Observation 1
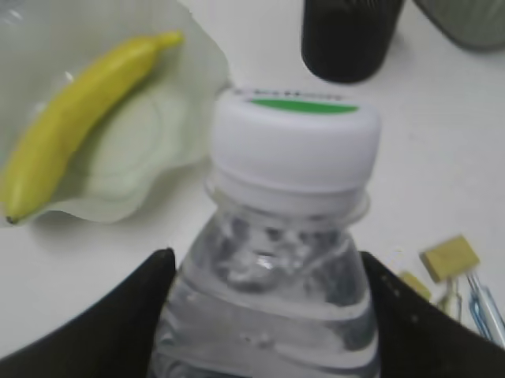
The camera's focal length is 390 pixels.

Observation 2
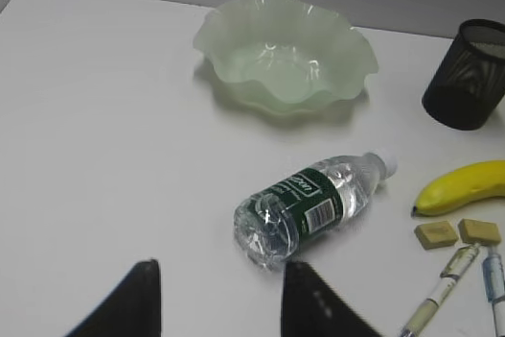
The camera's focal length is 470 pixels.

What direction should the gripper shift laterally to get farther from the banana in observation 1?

right

